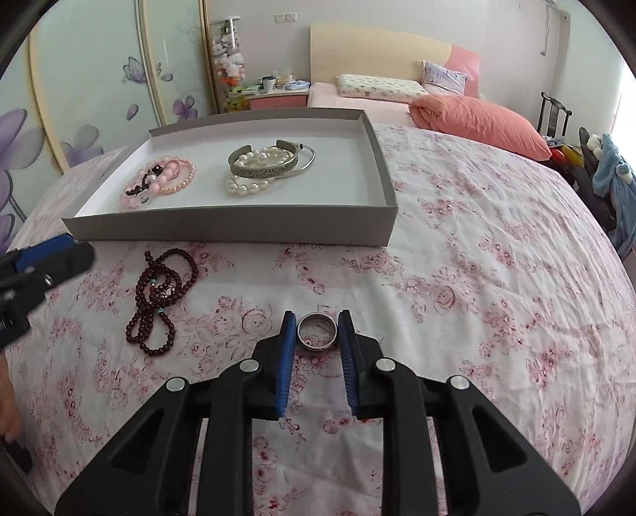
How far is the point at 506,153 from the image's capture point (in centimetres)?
30.5

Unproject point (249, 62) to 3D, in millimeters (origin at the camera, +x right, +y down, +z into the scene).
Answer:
(-585, -1671, 1536)

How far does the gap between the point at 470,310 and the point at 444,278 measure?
0.03 m

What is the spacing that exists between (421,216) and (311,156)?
0.422 feet

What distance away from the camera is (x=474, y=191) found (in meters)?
0.21

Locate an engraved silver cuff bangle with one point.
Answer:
[264, 167]

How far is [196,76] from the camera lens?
137.8cm

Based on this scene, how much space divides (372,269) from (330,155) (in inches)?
5.85

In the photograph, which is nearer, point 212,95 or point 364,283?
point 364,283

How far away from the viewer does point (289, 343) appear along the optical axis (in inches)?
3.70

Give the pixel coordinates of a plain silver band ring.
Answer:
(317, 330)

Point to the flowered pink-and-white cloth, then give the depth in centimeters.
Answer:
(477, 278), 14.5 centimeters

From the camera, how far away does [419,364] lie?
0.11 metres

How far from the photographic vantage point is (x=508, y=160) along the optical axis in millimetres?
288

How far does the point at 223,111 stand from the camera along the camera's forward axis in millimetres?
1799

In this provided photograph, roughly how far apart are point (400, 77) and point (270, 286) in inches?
86.29

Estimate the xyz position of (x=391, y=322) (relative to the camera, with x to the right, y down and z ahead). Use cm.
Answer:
(4.1, 3.6, 12.9)

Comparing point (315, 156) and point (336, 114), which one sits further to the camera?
point (336, 114)

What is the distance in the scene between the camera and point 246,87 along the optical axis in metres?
1.69

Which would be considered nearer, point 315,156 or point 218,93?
point 315,156

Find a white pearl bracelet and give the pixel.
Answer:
(250, 187)
